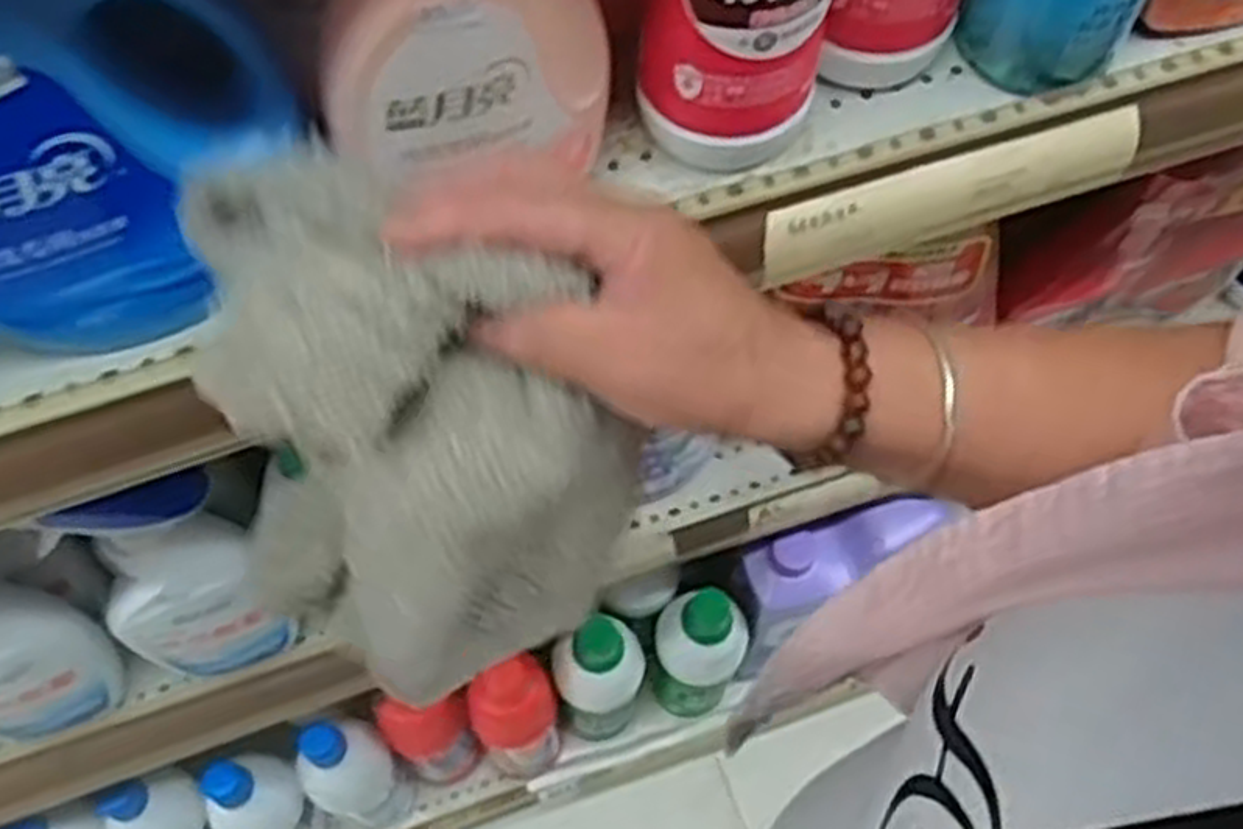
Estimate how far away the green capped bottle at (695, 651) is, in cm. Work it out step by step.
Opposite edges: (701, 587), (701, 716)
Real size ≈ 10.8 cm
Size in pixels = 716 - 587 = 129 px
Focal length ≈ 1160 px
Depth = focal length × real size / size in pixels = 1160 × 10.8 / 129 = 97.1 cm
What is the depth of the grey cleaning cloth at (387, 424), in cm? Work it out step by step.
Opposite edges: (383, 192), (383, 691)
Real size ≈ 16.6 cm
Size in pixels = 691 - 192 = 499 px
Depth = focal length × real size / size in pixels = 1160 × 16.6 / 499 = 38.6 cm
